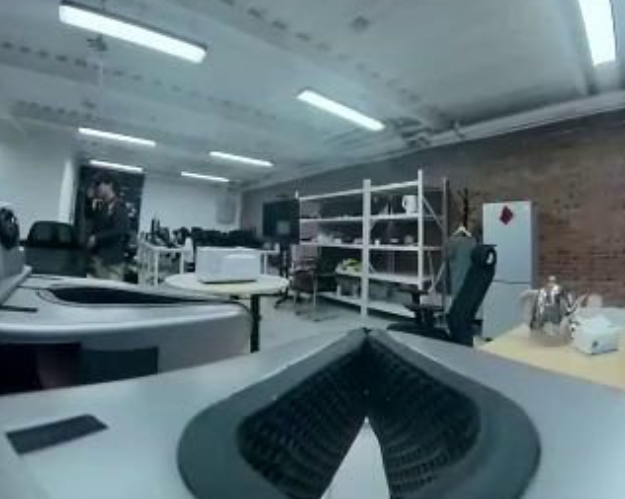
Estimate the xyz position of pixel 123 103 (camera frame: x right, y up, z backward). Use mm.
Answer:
(-2885, 1987, -3821)

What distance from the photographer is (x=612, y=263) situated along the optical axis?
218.0 cm

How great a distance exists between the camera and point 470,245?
9.804 feet

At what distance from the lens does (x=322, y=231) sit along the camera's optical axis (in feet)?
17.890

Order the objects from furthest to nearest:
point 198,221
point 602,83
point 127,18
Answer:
point 198,221 → point 602,83 → point 127,18

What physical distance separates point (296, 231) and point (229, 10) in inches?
121.30

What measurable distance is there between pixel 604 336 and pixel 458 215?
10.649ft

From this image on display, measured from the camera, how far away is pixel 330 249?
516.7cm

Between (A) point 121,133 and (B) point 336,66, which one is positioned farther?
(A) point 121,133

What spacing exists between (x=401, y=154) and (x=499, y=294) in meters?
2.682

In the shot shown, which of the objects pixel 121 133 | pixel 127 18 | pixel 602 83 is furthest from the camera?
pixel 121 133

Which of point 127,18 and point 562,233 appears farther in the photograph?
point 562,233

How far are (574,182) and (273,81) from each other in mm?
3668

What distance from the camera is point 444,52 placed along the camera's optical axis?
85.46 inches

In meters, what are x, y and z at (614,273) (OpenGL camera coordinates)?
(3.030, -0.414, -2.167)

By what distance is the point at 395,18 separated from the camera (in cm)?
184.1

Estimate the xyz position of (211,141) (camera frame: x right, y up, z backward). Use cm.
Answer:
(-193.9, 195.7, -532.9)

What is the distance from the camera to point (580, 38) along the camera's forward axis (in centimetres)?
147.8

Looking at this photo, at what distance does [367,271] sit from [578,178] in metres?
2.959

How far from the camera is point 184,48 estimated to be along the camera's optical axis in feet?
6.476

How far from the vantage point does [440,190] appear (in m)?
3.805

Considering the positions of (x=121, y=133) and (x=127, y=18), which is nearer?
(x=127, y=18)

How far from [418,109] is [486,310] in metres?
2.526
